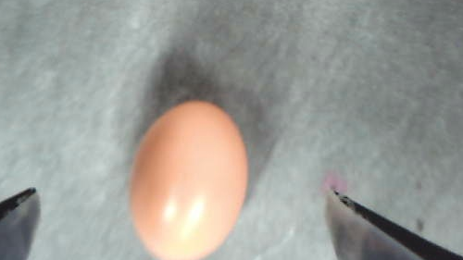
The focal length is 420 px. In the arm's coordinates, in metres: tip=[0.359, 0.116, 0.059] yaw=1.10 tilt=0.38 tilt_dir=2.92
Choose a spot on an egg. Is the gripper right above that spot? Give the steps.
Egg: at (190, 180)
Going straight down, the gripper lands at: (194, 193)
Offset right in the image: about -0.001 m
Offset up in the image: about 0.005 m
Image right, in the arm's axes = (cos(yaw), sin(yaw)) = (cos(1.10), sin(1.10)) = (0.454, 0.891)
Image up, in the arm's axes = (-sin(yaw), cos(yaw)) = (-0.891, 0.454)
Move = offset right * image right + offset up * image up = -0.001 * (0.454, 0.891) + 0.005 * (-0.891, 0.454) = (-0.005, 0.001) m
Target = tip + move = (0.359, 0.116) + (-0.005, 0.001) = (0.354, 0.117) m
Length of the move = sqrt((-0.005)^2 + 0.001^2) = 0.005 m
Lined up (within 0.02 m)? 0.005 < 0.02, so yes
